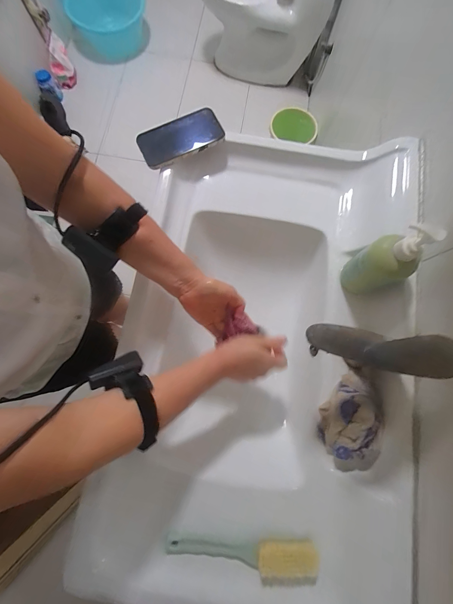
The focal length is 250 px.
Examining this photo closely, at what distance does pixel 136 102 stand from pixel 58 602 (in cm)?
211.5

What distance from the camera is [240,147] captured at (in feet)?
1.638

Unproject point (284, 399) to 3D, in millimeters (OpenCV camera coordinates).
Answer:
(119, 202, 511)

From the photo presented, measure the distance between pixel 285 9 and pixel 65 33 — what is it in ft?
3.542

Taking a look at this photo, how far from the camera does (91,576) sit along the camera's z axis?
34.8 centimetres

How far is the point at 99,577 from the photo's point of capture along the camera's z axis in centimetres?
34.8

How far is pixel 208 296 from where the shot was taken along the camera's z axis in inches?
15.51

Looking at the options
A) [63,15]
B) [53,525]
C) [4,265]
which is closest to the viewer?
[4,265]

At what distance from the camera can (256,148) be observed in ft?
1.640

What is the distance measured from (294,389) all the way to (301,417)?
5.3cm

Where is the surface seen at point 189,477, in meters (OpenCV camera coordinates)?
(-0.062, 0.295, 0.416)

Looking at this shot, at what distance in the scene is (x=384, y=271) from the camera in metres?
0.384

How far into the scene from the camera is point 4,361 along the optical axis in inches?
9.55

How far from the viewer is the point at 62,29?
4.028ft

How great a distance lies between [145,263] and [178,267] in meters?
0.047

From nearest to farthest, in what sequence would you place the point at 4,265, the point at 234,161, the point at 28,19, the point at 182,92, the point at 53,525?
the point at 4,265 < the point at 234,161 < the point at 53,525 < the point at 28,19 < the point at 182,92

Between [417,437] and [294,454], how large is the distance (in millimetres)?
193

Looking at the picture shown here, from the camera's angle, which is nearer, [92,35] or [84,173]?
[84,173]

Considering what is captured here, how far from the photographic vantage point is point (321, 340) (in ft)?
1.045

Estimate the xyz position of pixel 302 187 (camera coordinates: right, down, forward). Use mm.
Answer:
(158, -238, 516)

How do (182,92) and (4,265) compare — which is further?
(182,92)

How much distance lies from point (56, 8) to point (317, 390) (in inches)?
77.73

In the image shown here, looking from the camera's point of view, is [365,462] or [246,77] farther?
[246,77]
